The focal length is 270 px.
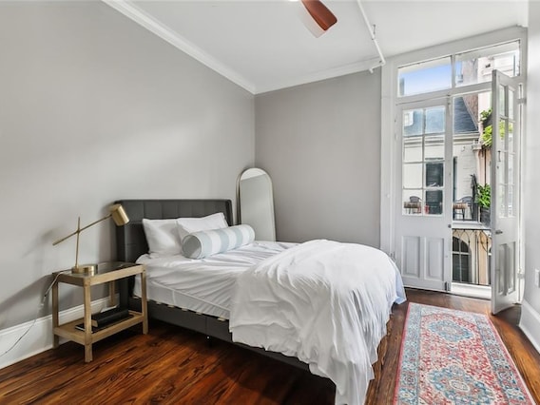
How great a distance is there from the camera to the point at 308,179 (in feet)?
13.3

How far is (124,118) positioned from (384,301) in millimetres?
2784

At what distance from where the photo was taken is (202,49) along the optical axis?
3.36 m

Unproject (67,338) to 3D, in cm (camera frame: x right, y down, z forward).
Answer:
(-147, 100, 202)

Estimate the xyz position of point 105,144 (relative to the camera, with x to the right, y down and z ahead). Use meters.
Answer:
(-1.48, -0.52, 2.49)

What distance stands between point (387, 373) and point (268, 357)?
2.65ft

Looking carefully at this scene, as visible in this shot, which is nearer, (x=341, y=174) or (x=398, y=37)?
(x=398, y=37)

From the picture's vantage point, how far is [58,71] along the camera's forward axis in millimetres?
2184

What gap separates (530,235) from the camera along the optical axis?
2258 millimetres

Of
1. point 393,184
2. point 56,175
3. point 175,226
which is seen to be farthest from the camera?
point 393,184

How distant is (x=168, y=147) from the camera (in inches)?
121

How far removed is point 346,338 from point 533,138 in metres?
2.40

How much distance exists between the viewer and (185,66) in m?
3.26

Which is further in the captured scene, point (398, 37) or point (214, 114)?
point (214, 114)

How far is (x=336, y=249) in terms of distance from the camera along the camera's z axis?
2413 millimetres

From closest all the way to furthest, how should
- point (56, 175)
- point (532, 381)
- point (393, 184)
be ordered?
point (532, 381), point (56, 175), point (393, 184)

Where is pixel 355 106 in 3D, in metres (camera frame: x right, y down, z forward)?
(1.18, -1.34, 3.68)

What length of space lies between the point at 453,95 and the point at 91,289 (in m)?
4.36

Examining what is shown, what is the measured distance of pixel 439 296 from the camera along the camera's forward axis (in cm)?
311

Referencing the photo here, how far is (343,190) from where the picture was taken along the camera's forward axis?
12.4 ft

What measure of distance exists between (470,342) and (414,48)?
3.25 meters

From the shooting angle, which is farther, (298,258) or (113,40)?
(113,40)

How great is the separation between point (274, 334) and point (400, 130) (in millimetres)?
3021
